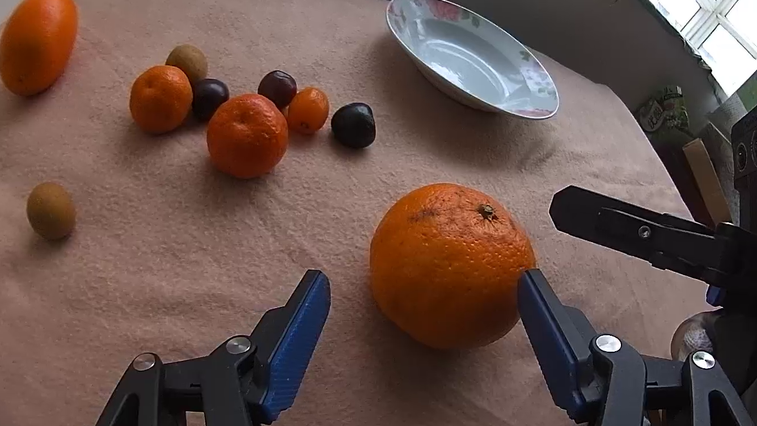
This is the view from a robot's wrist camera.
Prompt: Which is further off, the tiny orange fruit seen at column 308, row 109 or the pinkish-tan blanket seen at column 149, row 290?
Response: The tiny orange fruit.

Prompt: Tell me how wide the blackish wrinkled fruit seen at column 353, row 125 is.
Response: 2.6 cm.

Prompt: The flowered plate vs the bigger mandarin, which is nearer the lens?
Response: The bigger mandarin.

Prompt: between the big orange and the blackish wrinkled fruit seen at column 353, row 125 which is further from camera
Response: The blackish wrinkled fruit.

